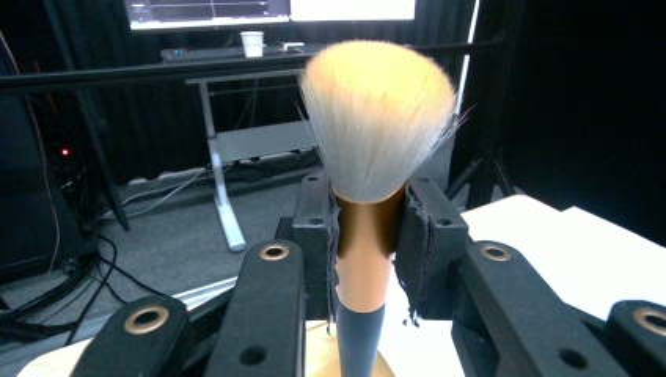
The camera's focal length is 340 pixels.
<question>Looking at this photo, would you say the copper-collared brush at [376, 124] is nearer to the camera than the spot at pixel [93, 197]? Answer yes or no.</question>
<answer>Yes</answer>
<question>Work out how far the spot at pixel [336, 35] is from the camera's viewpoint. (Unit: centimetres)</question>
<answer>183.2 centimetres</answer>
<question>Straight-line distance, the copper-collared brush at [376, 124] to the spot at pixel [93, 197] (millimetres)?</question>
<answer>1692 millimetres</answer>
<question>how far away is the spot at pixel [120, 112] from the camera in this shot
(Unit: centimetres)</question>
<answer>174.5 centimetres</answer>
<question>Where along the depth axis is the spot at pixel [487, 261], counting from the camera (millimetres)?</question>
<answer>70 millimetres</answer>
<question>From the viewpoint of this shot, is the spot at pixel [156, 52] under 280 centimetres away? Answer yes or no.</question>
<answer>Yes</answer>
